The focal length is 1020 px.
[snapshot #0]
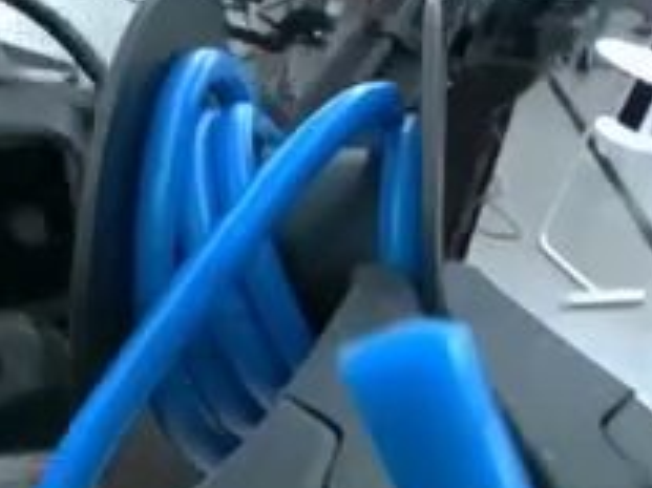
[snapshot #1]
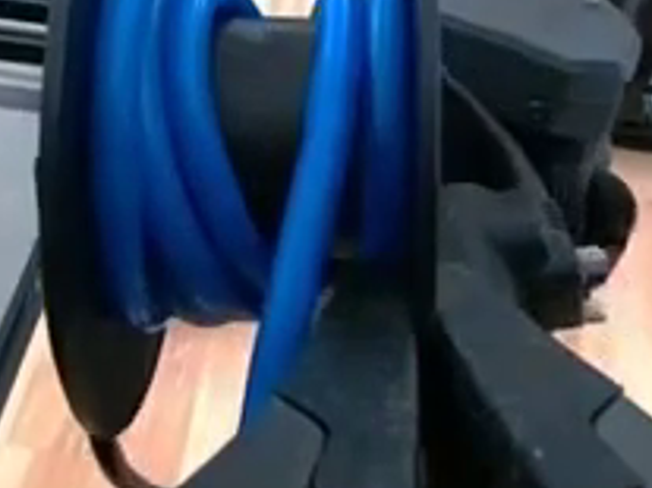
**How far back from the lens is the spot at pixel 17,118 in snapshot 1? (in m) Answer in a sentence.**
The distance from the camera to the spot at pixel 17,118 in snapshot 1 comes out to 1.896m.

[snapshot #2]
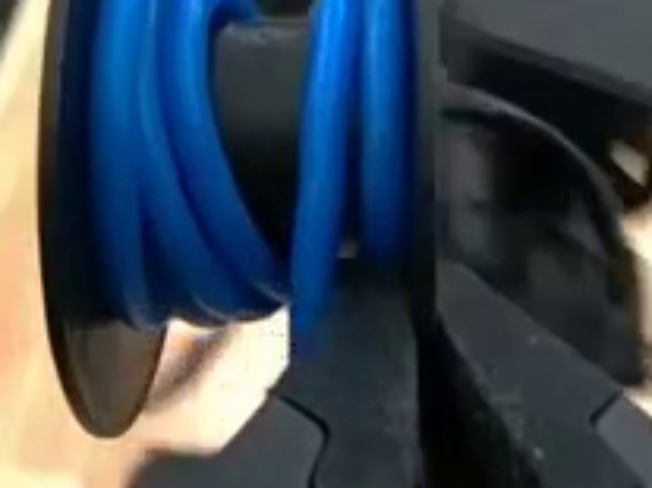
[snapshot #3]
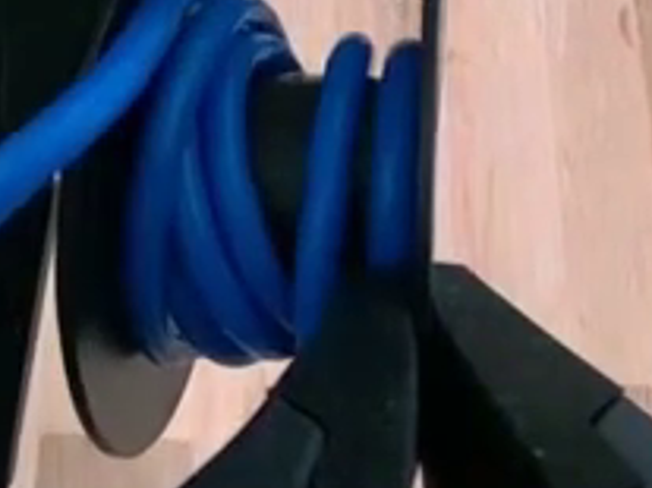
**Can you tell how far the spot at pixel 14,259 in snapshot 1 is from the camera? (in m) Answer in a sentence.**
The spot at pixel 14,259 in snapshot 1 lies at roughly 1.643m from the camera.

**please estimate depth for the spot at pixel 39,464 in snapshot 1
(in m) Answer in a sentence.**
The distance between the lens and the spot at pixel 39,464 in snapshot 1 is 0.520m.

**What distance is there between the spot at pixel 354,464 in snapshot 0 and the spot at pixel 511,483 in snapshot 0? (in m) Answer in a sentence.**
The straight-line distance between the spot at pixel 354,464 in snapshot 0 and the spot at pixel 511,483 in snapshot 0 is 0.010m.

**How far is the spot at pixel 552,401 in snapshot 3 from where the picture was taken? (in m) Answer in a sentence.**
From the lens, the spot at pixel 552,401 in snapshot 3 is about 0.074m away.

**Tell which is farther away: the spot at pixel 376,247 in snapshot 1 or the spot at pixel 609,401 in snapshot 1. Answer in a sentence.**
Of the spot at pixel 376,247 in snapshot 1 and the spot at pixel 609,401 in snapshot 1, the more distant from the viewpoint is the spot at pixel 376,247 in snapshot 1.

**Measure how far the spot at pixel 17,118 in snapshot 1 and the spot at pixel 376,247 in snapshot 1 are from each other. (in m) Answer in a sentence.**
As the crow flies, the spot at pixel 17,118 in snapshot 1 to the spot at pixel 376,247 in snapshot 1 is 1.896m.

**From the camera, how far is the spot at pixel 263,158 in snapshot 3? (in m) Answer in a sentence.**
In camera coordinates, the spot at pixel 263,158 in snapshot 3 has a depth of 0.111m.

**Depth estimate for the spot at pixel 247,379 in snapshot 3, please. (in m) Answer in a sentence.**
Along the camera's viewing axis, the spot at pixel 247,379 in snapshot 3 is 0.324m out.

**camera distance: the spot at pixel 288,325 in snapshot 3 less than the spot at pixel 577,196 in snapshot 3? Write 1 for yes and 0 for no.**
1

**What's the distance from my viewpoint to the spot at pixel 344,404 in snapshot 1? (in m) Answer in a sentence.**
From the lens, the spot at pixel 344,404 in snapshot 1 is about 0.073m away.

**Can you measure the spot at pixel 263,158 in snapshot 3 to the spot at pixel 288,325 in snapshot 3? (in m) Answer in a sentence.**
The 3D distance between the spot at pixel 263,158 in snapshot 3 and the spot at pixel 288,325 in snapshot 3 comes to 0.018m.

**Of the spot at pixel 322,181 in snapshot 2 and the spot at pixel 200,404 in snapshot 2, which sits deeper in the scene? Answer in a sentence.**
When the spot at pixel 322,181 in snapshot 2 and the spot at pixel 200,404 in snapshot 2 are compared by camera distance, the farther is the spot at pixel 200,404 in snapshot 2.

